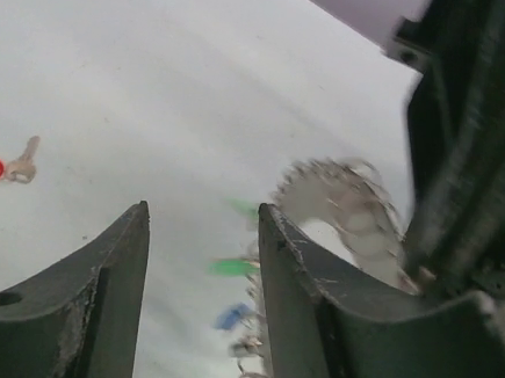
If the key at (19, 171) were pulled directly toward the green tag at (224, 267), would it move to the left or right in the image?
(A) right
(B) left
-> (A) right
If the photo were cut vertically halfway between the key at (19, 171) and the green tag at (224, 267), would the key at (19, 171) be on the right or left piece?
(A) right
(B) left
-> (B) left
